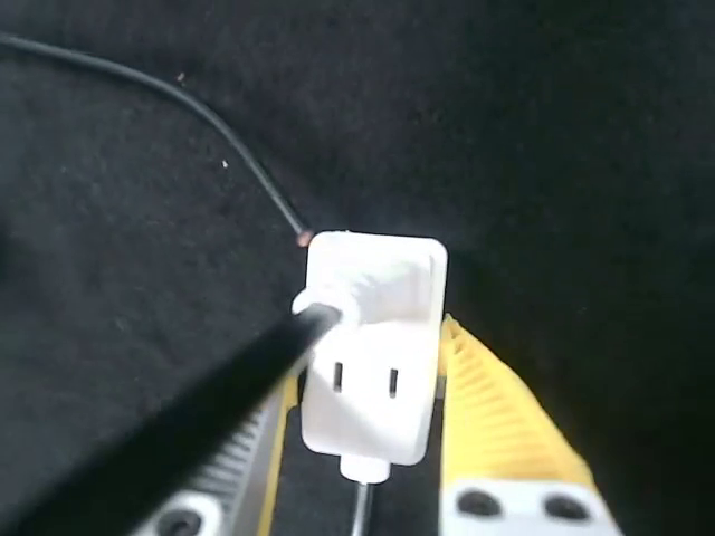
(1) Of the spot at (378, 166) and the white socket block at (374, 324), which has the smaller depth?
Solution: The white socket block at (374, 324).
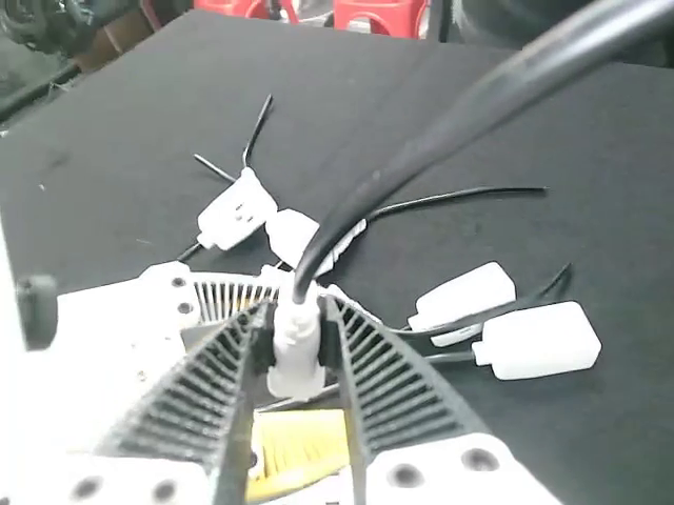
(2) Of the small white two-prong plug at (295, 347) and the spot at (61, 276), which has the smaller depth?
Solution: The small white two-prong plug at (295, 347).
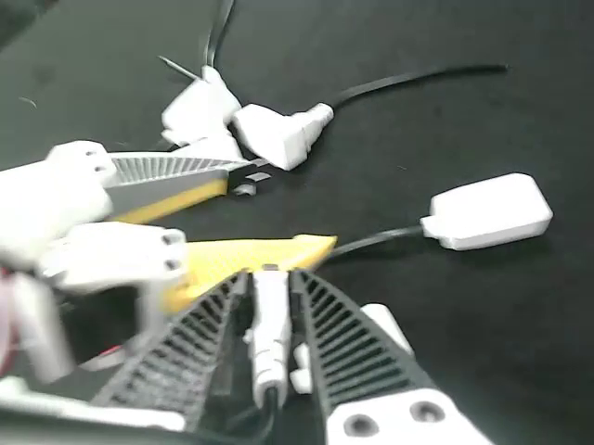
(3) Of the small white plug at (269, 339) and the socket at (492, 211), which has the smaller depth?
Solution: The small white plug.
